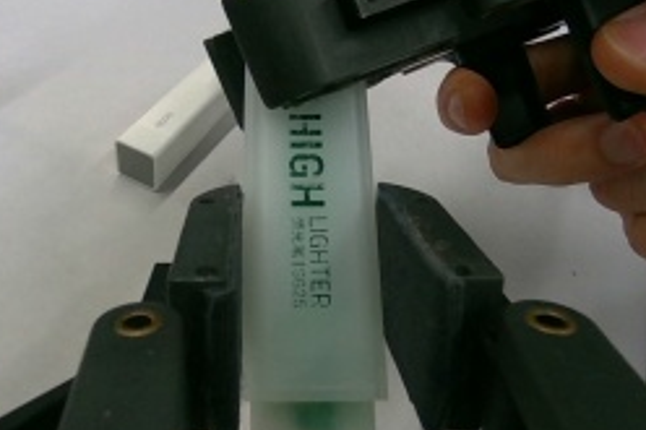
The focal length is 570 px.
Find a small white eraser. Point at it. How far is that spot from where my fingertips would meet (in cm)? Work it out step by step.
Where the fingertips would meet: pixel (314, 225), depth ≈ 11.2 cm
Small white eraser: pixel (178, 123), depth ≈ 22.8 cm
Ahead = object depth - fingertip depth = 22.8 - 11.2 = 11.6 cm
Right of the fingertips ≈ -4.4 cm
Down from the fingertips ≈ -3.4 cm
Straight-line distance = √(ahead² + right² + down²) = √(11.6² + (-4.4)² + (-3.4)²) = 12.9 cm
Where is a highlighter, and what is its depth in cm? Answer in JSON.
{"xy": [313, 256], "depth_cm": 8.7}
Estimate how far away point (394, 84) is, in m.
0.311
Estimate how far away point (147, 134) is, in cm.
22.2
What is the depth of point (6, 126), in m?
0.245
